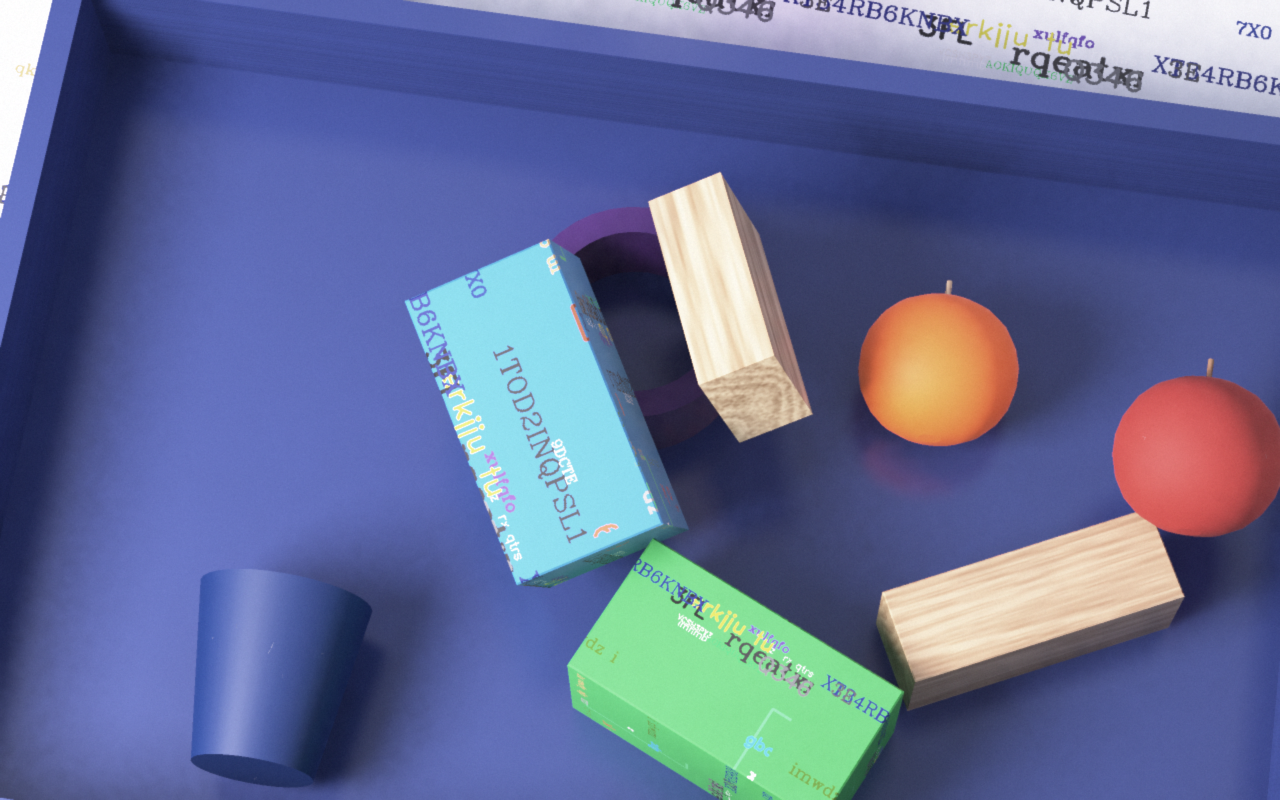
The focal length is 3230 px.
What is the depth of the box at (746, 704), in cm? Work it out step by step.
Actual size ≈ 13.1 cm
Edges: (601, 616), (864, 777)
Size in pixels = √((864 − 601)² + (777 − 616)²) = 308 px
Depth = focal length × actual size ÷ size in pixels = 3230 × 13.1 ÷ 308 = 137.4 cm
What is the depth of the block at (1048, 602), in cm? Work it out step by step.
Actual size ≈ 12.9 cm
Edges: (887, 654), (1171, 563)
Size in pixels = √((1171 − 887)² + (654 − 563)²) = 298 px
Depth = focal length × actual size ÷ size in pixels = 3230 × 12.9 ÷ 298 = 139.8 cm
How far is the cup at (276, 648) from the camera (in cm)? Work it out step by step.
Actual size ≈ 9.4 cm
Edges: (254, 783), (289, 574)
Size in pixels = √((289 − 254)² + (783 − 574)²) = 212 px
Depth = focal length × actual size ÷ size in pixels = 3230 × 9.4 ÷ 212 = 143.2 cm
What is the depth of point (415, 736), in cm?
142.3
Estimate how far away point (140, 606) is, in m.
1.445
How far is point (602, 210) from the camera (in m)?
1.506
